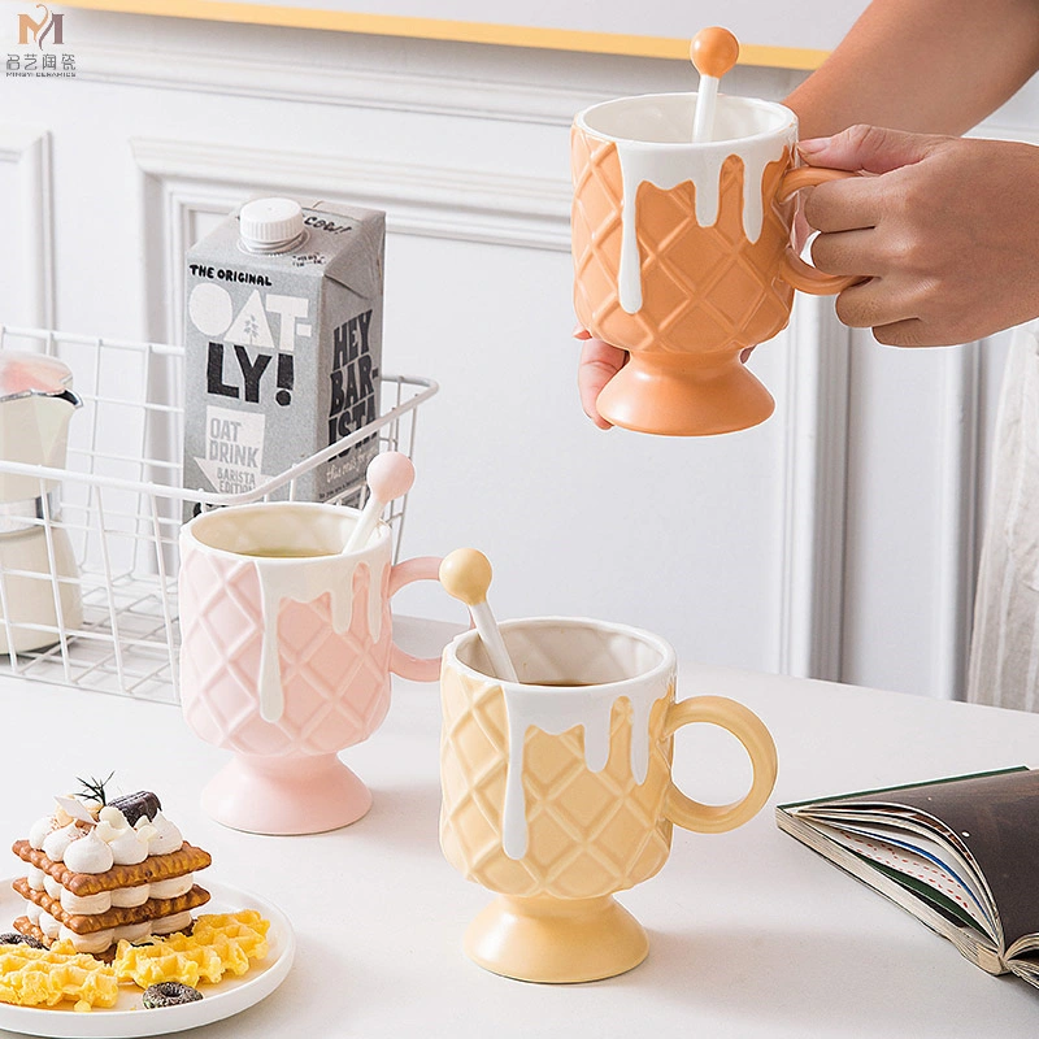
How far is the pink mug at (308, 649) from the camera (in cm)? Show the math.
Endpoints: (308, 503), (308, 835)
Real size: about 14.6 cm
Size in the image = 835 - 503 = 332 px
Focal length: about 3850 px
Depth = focal length * real size / size in the image = 3850 * 14.6 / 332 = 169.3 cm
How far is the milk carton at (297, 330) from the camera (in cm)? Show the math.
Endpoints: (310, 204), (300, 500)
Real size: about 14.3 cm
Size in the image = sqrt((310 - 300)^2 + (500 - 204)^2) = 296 px
Depth = focal length * real size / size in the image = 3850 * 14.3 / 296 = 186.0 cm
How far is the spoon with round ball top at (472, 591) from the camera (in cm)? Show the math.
Endpoints: (468, 547), (500, 680)
Real size: about 5.5 cm
Size in the image = sqrt((500 - 468)^2 + (680 - 547)^2) = 137 px
Depth = focal length * real size / size in the image = 3850 * 5.5 / 137 = 154.6 cm
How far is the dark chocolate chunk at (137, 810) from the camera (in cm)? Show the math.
Endpoints: (107, 805), (152, 792)
Real size: about 2.0 cm
Size in the image = sqrt((152 - 107)^2 + (805 - 792)^2) = 47 px
Depth = focal length * real size / size in the image = 3850 * 2.0 / 47 = 163.8 cm
